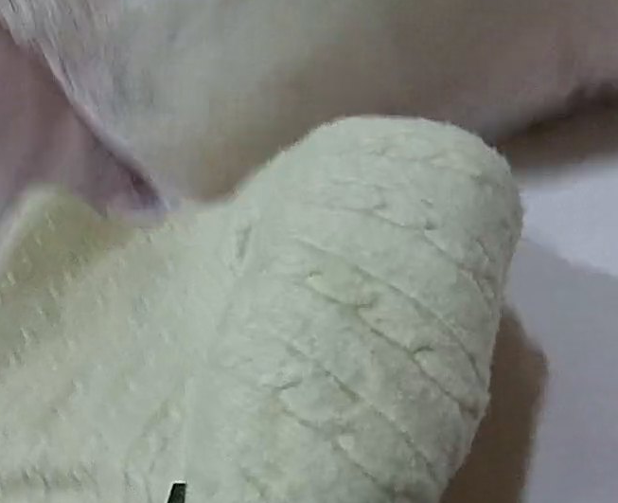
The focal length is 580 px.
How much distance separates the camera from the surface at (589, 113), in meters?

0.196 m

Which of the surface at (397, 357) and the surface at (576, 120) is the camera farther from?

The surface at (576, 120)

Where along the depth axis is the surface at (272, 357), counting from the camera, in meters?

0.099 m

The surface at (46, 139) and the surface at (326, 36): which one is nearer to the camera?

The surface at (326, 36)

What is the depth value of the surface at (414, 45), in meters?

0.171 m

